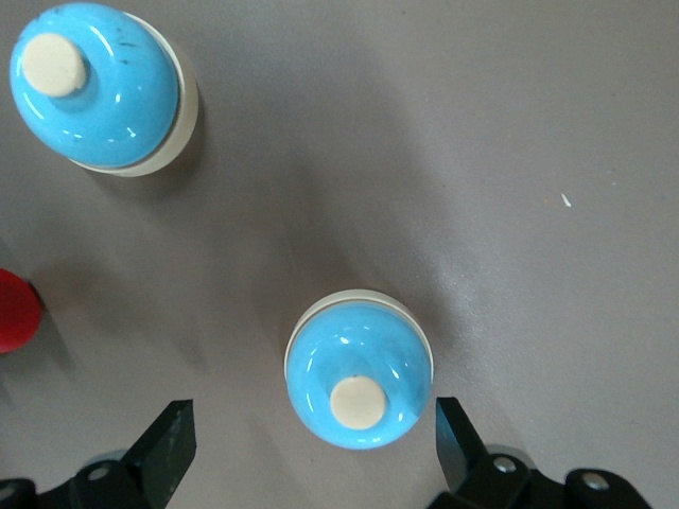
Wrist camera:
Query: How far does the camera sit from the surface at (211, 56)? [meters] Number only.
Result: 0.172
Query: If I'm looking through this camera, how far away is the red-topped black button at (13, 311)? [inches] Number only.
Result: 6.8
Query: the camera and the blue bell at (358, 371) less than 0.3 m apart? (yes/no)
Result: yes
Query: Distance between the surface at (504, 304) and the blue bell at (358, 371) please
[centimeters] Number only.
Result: 7.6
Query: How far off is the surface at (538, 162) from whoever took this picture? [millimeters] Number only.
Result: 172
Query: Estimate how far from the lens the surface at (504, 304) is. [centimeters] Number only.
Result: 17.9
